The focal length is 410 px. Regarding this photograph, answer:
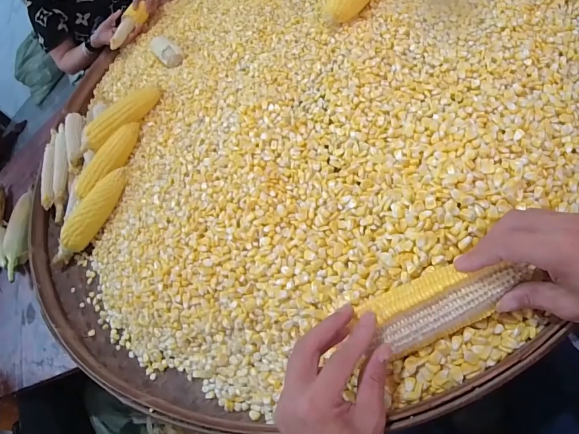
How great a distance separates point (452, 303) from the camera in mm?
308

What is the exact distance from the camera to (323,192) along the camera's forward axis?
48.2cm

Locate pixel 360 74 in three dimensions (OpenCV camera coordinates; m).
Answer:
(0.094, -0.196, 0.528)

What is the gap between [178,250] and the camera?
0.545m

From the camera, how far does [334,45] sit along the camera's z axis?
0.584m

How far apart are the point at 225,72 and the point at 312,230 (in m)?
0.382

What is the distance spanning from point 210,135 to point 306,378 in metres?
0.427

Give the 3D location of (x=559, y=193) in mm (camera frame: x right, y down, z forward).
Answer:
(263, -21, 333)

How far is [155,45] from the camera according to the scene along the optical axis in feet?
2.743

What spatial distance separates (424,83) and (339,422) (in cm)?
41.6

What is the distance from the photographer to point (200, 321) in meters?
0.485

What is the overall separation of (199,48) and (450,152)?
59.1cm

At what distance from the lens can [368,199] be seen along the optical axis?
1.457 ft

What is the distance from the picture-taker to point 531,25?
42.8cm

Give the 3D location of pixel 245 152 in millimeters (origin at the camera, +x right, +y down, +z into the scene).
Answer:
(-63, -88, 563)

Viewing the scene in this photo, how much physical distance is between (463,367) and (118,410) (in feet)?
2.698

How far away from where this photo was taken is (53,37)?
1032 mm

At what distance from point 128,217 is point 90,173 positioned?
6.15 inches
